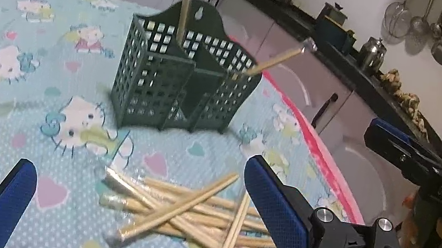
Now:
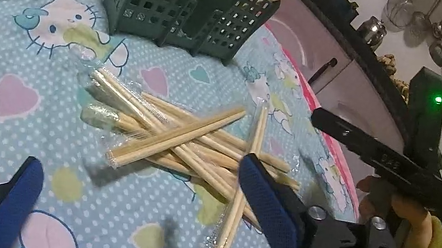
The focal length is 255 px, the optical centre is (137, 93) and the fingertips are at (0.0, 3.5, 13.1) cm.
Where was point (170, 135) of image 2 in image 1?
[168, 210]
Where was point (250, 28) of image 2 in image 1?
[239, 99]
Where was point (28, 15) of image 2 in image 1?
[51, 123]
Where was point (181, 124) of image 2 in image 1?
[177, 200]
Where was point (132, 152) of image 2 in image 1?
[138, 226]
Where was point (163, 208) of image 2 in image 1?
out of view
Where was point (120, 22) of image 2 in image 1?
[125, 117]
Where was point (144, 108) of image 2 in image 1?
[146, 193]
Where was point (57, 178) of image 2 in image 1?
[85, 247]
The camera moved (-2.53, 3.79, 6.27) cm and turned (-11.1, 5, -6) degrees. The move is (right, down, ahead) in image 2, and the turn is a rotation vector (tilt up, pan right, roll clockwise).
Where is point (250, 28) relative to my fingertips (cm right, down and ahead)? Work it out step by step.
Same point in image 1: (239, 99)
Lens distortion: too large to triangulate
Depth by eye ≈ 29.0 cm
Right of the camera ≈ 14.2 cm
Down from the camera ≈ -8.1 cm
Offset = (right, down, depth) - fingertips = (14.2, -8.1, 29.0) - (0.0, 3.5, 13.1) = (14.2, -11.6, 15.9) cm
Would the fingertips close on that exact spot? no
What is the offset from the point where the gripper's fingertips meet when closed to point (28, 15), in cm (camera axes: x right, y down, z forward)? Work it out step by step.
Same point in image 1: (51, 123)
Lens distortion: too large to triangulate
Depth by eye ≈ 20.9 cm
Right of the camera ≈ -9.8 cm
Down from the camera ≈ -7.0 cm
Offset = (right, down, depth) - fingertips = (-9.8, -7.0, 20.9) - (0.0, 3.5, 13.1) = (-9.8, -10.5, 7.8) cm
Would the fingertips close on that exact spot? no
